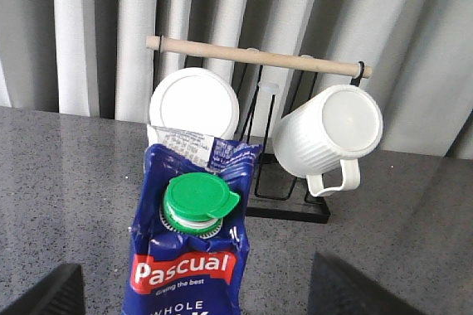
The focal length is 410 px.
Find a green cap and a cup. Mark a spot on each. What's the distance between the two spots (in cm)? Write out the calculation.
Green cap: pixel (199, 198), depth: about 18.8 cm
Cup: pixel (335, 128), depth: about 39.1 cm
Gap in the image plane: about 13.9 cm
Depth gap = 39.1 - 18.8 = 20.3 cm
Distance = sqrt(gap in the image plane^2 + depth gap^2) = sqrt(13.9^2 + 20.3^2) = 24.6 cm
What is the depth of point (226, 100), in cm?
38.0
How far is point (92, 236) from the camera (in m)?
0.421
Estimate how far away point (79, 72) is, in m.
0.574
